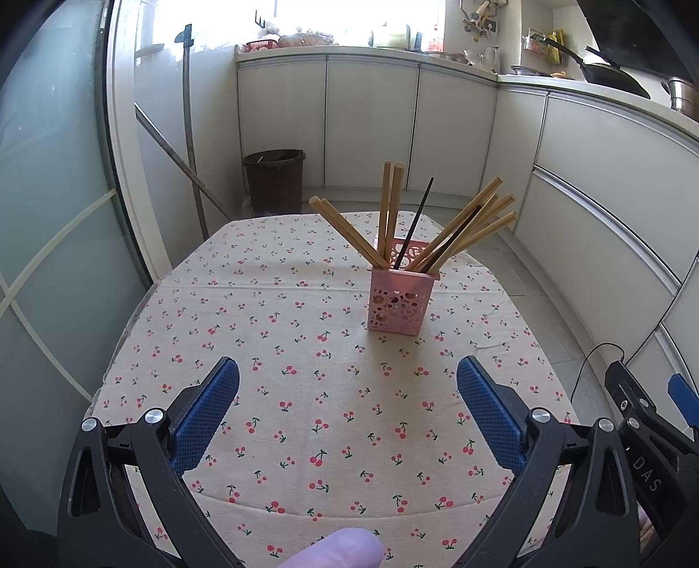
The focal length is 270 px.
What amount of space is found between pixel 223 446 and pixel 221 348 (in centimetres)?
13.0

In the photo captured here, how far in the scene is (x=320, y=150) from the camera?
1.122 meters

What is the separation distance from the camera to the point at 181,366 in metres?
0.280

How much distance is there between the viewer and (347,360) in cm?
30.9

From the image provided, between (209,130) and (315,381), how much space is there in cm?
94.1

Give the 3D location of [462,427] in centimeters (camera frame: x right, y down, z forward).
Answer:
(12.0, 15.1, 23.9)

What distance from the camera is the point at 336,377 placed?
28.9 cm

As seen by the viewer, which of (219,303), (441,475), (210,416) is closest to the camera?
(210,416)

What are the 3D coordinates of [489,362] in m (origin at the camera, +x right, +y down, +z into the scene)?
(0.181, 0.100, 0.305)

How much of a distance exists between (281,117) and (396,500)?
4.247ft

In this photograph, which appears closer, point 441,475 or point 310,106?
point 441,475

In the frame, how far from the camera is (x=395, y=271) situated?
279 mm

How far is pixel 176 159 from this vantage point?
46.7 cm

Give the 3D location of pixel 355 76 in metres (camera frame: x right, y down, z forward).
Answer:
(0.026, -0.894, 0.898)

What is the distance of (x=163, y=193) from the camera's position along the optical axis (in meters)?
0.564

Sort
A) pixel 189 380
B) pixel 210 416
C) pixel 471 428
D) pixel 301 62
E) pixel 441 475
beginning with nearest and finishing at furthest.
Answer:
pixel 210 416
pixel 441 475
pixel 471 428
pixel 189 380
pixel 301 62

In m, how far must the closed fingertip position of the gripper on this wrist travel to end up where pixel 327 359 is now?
0.188

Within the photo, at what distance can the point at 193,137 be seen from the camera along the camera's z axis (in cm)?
67.1

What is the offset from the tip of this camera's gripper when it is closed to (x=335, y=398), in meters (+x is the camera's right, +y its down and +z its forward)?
(-0.015, 0.085, 0.139)

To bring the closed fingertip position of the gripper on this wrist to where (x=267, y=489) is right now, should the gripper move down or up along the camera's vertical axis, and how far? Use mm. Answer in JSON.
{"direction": "down", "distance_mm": 150}

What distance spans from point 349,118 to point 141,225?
0.986 meters

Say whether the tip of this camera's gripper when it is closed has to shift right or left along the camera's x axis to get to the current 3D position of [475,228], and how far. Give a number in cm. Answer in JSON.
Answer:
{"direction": "right", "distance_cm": 11.9}

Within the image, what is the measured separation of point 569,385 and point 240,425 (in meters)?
0.793

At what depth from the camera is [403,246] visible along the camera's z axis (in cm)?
32.1

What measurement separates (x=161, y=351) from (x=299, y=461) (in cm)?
23.3

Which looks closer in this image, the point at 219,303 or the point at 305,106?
the point at 219,303

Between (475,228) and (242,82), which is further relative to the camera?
(242,82)
